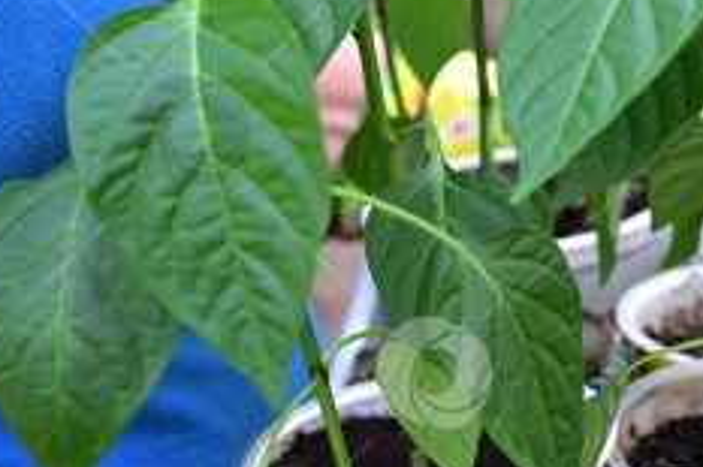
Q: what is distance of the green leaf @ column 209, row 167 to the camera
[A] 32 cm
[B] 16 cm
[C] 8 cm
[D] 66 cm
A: D
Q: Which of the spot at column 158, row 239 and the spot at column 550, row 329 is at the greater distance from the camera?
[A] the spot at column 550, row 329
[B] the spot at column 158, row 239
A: A
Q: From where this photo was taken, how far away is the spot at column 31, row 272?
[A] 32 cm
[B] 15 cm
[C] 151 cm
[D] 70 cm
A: D
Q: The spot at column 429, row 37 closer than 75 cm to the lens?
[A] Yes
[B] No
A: B
